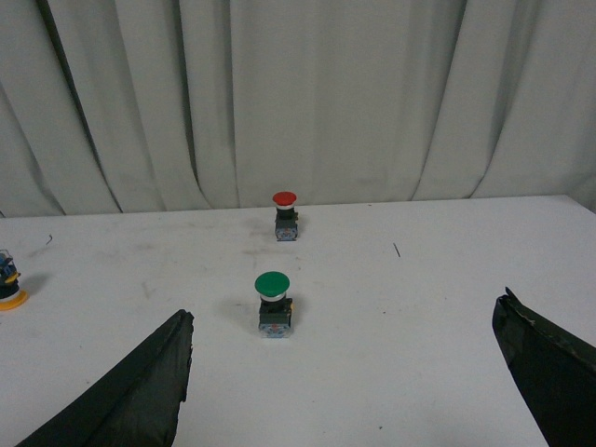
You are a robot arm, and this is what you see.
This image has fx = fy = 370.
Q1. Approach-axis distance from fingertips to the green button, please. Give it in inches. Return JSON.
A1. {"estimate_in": 9.5}

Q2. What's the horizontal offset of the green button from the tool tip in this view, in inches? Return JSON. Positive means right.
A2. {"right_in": -1.5}

